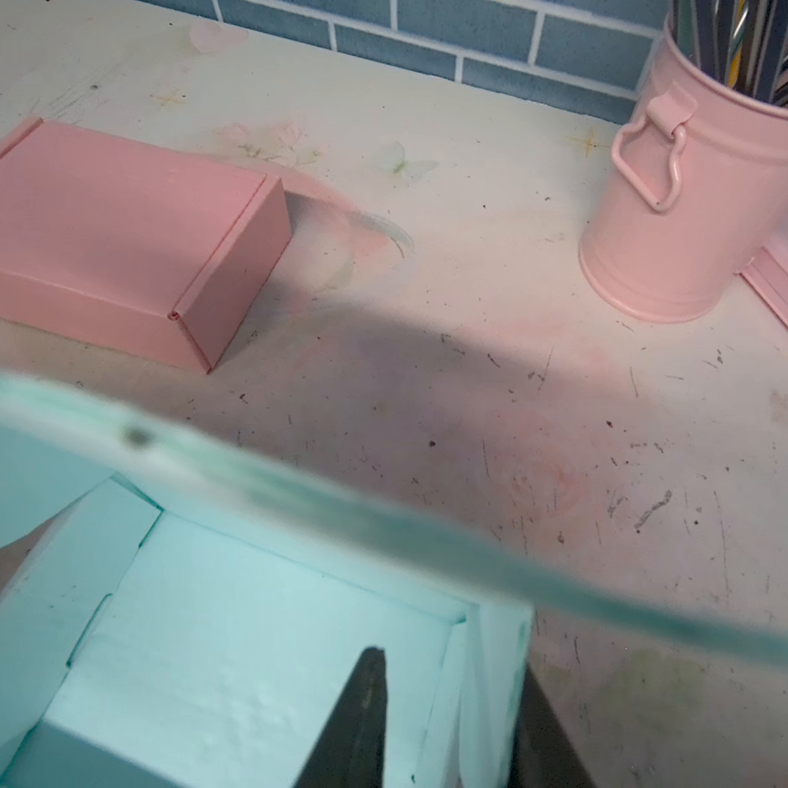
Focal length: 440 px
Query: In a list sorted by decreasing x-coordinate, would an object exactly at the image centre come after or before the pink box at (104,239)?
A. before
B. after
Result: A.
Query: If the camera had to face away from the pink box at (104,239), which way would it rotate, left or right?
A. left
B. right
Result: B.
